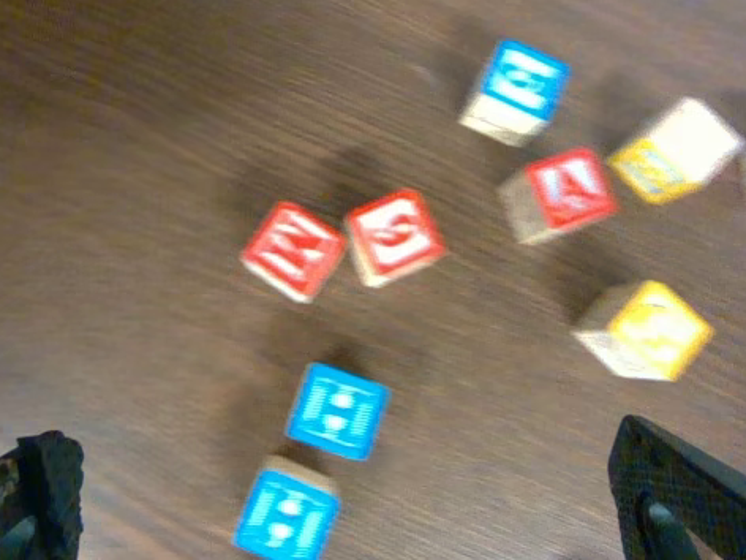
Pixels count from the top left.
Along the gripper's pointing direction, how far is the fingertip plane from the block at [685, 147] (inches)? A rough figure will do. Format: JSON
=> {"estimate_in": 6}
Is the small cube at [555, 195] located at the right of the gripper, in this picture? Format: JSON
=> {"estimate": true}
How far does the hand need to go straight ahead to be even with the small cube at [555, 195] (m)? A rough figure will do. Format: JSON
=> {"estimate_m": 0.14}
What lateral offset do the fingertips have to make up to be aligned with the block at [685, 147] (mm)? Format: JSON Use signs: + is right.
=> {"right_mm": 158}
